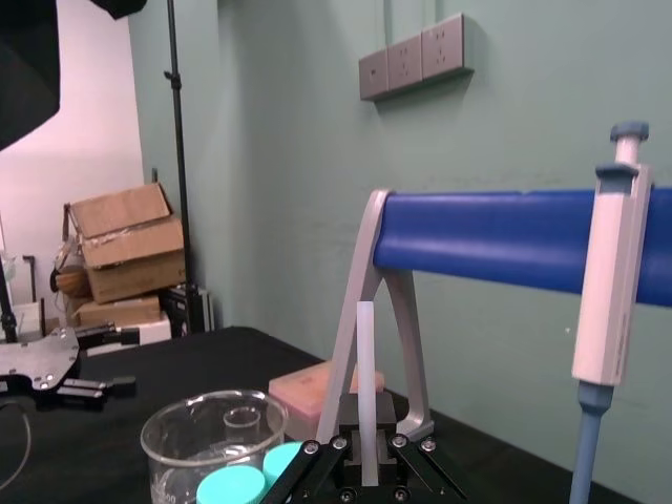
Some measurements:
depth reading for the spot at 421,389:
0.46 metres.
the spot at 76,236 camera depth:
1.81 metres.
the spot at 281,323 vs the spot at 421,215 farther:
The spot at 281,323.
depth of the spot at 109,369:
0.67 metres.
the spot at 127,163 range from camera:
2.47 metres.
